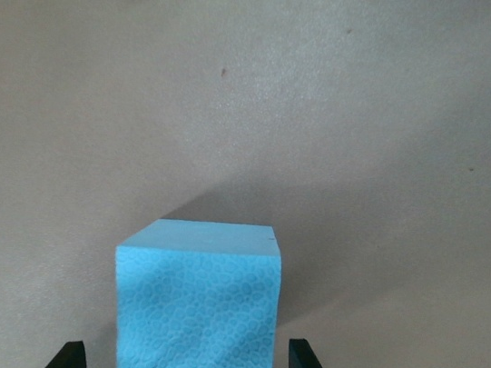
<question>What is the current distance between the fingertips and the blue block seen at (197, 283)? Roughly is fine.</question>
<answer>Roughly 6 centimeters.</answer>
